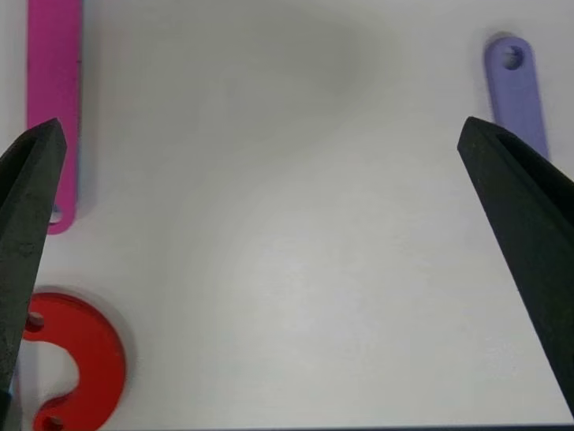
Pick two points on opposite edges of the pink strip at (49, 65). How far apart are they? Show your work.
Physical size ≈ 2.1 cm
Opposite edges: (26, 65), (79, 65)
Apparent size = 79 − 26 = 53 px
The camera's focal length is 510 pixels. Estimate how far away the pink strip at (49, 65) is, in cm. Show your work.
Distance = focal length × physical size / apparent size = 510 × 2.1 / 53 = 20.2 cm
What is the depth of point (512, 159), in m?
0.10
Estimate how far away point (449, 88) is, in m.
0.22
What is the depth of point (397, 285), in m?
0.23
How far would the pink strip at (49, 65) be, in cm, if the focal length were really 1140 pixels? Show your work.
Distance = focal length × physical size / apparent size = 1140 × 2.1 / 53 = 45.2 cm
